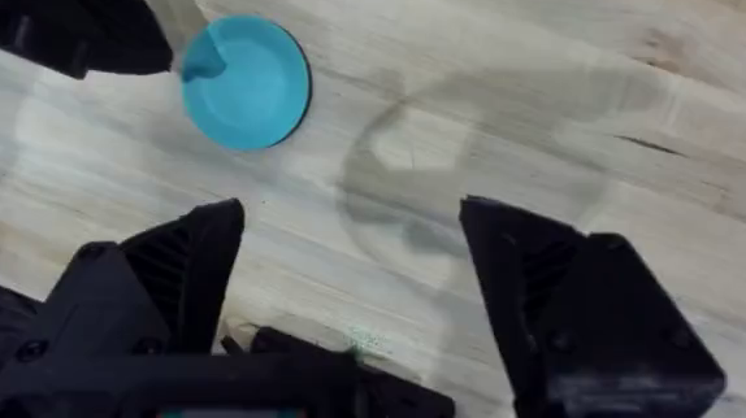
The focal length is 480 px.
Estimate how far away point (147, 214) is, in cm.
45.7
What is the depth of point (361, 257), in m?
0.435
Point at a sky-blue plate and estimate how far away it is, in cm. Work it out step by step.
Pixel: (246, 78)
Edge pixels: (246, 16), (246, 148)
Apparent size = 148 - 16 = 132 px
Physical size ~ 11.3 cm
Distance = focal length * physical size / apparent size = 480 * 11.3 / 132 = 41.1 cm
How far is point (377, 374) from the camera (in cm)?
45.2
